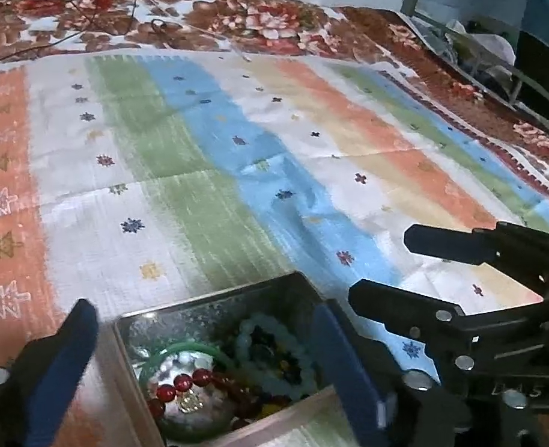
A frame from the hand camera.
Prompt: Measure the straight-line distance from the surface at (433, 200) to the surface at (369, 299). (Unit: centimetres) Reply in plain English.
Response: Straight line: 44.7cm.

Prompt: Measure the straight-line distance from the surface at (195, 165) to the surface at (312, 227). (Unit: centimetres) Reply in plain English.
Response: Straight line: 16.3cm.

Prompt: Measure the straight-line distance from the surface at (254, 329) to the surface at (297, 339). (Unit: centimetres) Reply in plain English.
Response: Straight line: 3.6cm.

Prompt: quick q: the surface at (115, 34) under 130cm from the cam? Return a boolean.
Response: true

